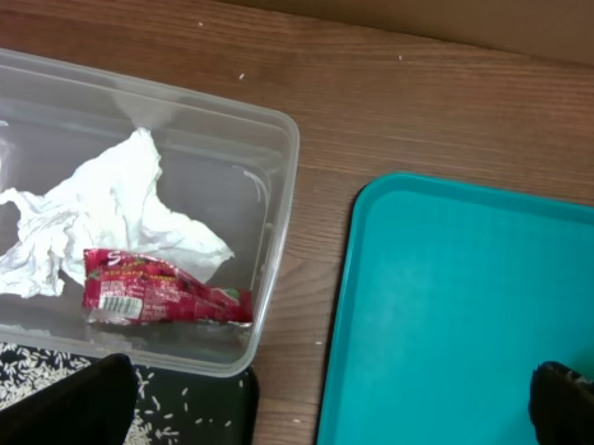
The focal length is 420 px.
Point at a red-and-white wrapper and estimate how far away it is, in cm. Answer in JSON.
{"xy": [139, 291], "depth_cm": 32.7}
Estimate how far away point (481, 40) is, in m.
0.433
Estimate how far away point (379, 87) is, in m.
0.421
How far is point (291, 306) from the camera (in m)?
0.371
